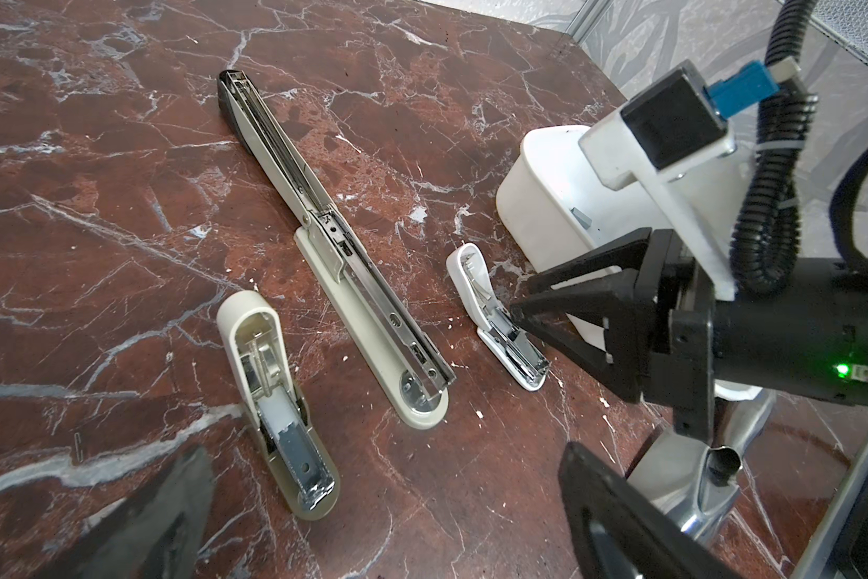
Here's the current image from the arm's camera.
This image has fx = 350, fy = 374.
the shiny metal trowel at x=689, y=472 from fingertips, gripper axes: Right 21.6 cm, then down 14.7 cm, then forward 9.6 cm
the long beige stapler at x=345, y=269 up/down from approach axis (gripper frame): Down 2.2 cm
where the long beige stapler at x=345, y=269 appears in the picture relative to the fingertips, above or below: Above
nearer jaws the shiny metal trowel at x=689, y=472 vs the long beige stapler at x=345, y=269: The long beige stapler
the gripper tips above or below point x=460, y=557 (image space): Above
